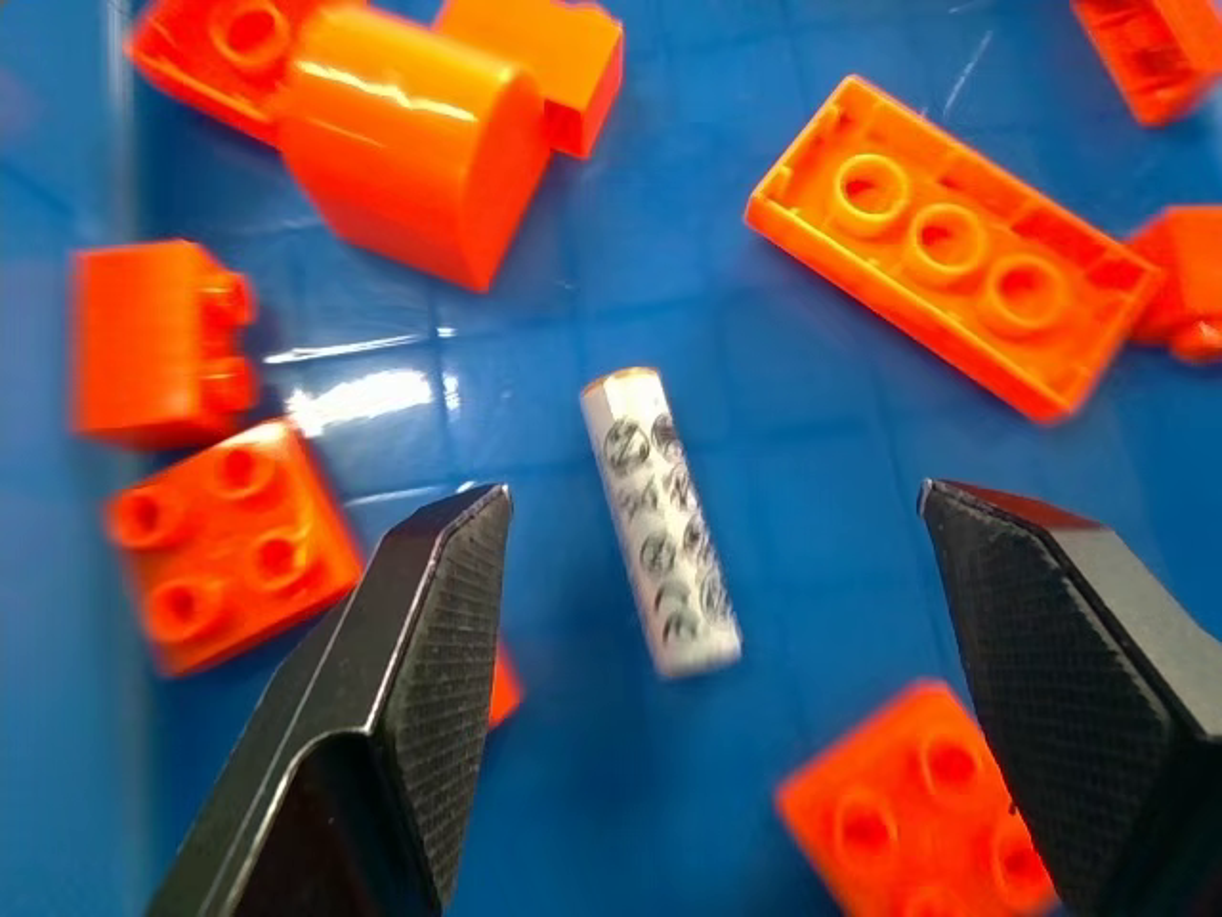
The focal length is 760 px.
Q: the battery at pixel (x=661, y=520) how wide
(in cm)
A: 1.4
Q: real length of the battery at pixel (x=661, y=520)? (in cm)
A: 4.9
